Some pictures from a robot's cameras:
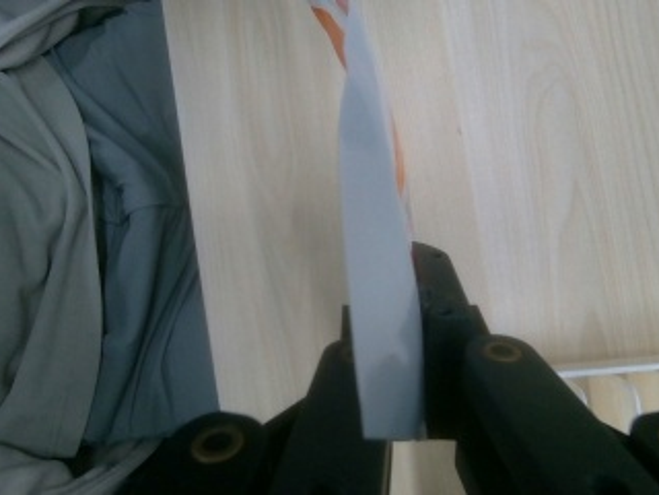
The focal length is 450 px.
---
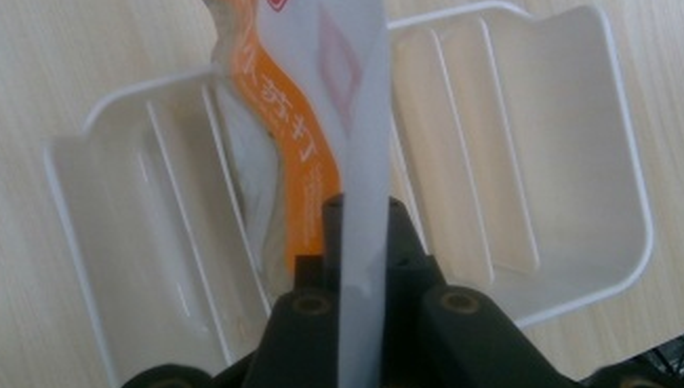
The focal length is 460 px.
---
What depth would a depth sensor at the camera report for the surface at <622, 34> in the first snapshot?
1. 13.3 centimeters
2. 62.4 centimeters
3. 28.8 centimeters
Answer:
3
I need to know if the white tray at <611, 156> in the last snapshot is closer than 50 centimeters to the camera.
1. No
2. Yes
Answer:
2
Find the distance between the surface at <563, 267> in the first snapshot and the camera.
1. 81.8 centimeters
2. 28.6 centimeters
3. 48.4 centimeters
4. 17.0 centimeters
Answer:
2
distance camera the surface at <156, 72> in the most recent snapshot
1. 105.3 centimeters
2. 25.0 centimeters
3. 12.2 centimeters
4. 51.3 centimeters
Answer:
2
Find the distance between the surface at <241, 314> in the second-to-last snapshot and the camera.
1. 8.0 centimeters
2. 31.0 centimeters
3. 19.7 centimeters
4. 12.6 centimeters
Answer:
2
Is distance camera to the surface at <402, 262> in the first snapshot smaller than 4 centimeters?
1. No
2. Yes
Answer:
1
